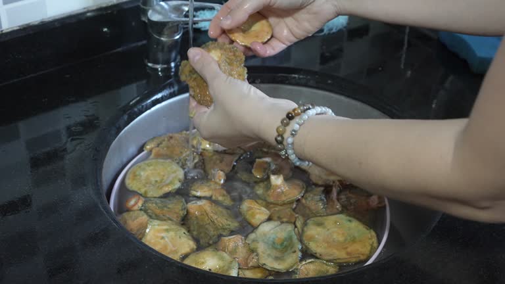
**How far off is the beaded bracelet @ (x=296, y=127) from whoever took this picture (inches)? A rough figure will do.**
34

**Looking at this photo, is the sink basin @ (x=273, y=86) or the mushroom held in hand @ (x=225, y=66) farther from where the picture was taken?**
sink basin

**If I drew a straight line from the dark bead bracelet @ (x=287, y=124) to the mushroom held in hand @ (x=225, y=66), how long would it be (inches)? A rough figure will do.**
7

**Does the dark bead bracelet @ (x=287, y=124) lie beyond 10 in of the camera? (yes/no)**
Yes.

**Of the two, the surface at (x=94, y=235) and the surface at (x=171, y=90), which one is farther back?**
surface at (x=171, y=90)

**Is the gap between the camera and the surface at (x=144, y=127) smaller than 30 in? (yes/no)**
No.

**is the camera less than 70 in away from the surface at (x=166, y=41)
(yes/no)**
Yes.

